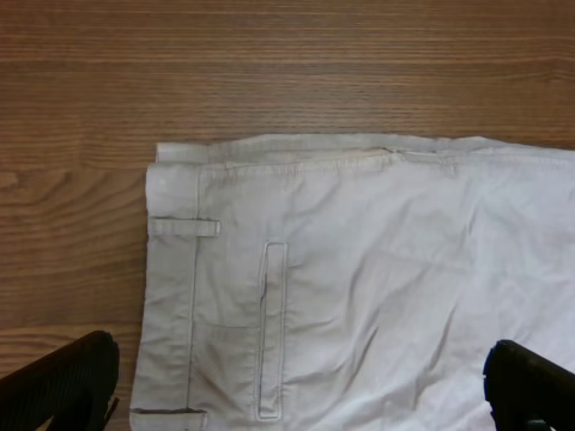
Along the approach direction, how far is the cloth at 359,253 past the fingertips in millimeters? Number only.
223
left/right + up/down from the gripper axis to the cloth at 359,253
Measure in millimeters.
right: 48, down: 108
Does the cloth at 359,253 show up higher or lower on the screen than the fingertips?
higher
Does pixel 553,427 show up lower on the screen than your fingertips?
yes
